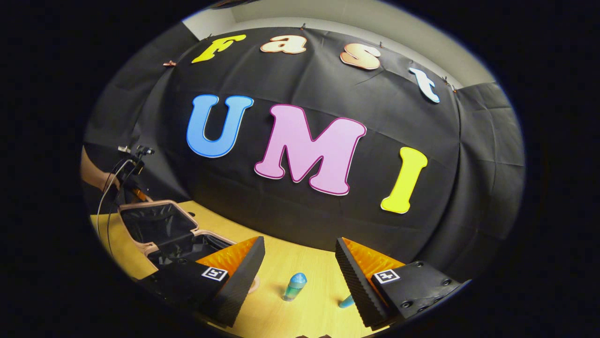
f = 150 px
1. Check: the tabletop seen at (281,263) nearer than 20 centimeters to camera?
no
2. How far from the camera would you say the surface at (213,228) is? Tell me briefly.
The surface at (213,228) lies at roughly 54.7 centimeters from the camera.
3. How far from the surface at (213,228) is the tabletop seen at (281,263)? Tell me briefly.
The tabletop seen at (281,263) and the surface at (213,228) sit about 34.7 centimeters from each other.
